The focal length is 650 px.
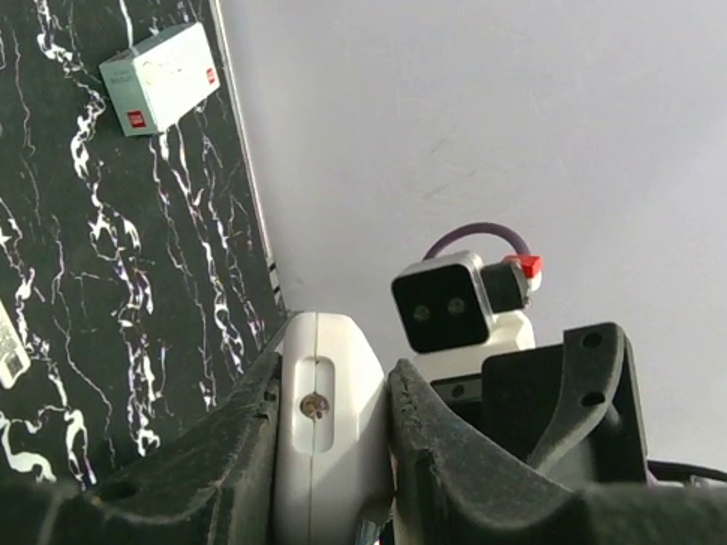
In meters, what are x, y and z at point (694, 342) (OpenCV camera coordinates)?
(0.365, 0.077, 0.719)

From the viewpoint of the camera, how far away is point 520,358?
0.885 ft

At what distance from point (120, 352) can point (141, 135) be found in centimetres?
16.5

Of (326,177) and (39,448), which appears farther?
(326,177)

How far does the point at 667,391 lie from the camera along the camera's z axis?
754mm

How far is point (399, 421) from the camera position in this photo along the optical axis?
0.343 ft

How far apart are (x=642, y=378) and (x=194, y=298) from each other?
0.518 m

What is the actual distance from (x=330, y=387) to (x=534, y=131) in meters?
0.601

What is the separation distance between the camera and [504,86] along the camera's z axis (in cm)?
65.5

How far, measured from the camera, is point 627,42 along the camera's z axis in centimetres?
60.9

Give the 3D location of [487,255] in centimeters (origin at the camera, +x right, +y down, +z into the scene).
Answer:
(13.8, -1.9, 72.7)

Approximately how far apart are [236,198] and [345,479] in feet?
1.917

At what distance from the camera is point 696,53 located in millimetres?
596

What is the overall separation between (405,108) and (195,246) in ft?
0.881

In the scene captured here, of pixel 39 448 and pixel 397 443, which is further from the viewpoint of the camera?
pixel 39 448

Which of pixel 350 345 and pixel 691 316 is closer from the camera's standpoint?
pixel 350 345

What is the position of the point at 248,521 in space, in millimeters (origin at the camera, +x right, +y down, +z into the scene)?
(-15, 32, 81)

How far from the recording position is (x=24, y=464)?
384mm

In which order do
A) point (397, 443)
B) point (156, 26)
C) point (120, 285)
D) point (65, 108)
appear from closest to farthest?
point (397, 443) < point (65, 108) < point (120, 285) < point (156, 26)

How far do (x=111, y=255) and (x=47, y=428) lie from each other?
132 mm

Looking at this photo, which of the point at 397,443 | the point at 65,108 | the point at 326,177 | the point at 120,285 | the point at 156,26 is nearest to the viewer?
the point at 397,443

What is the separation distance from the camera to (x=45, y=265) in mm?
407

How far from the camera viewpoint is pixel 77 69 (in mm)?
444
